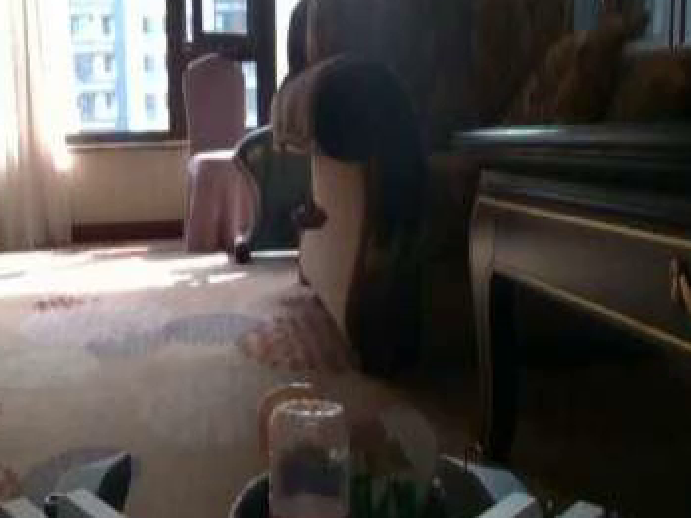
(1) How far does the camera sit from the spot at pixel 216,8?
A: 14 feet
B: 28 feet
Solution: A
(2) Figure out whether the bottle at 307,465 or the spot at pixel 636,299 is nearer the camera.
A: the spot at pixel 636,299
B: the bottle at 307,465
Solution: B
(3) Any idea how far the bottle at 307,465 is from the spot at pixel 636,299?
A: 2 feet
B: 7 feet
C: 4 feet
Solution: A
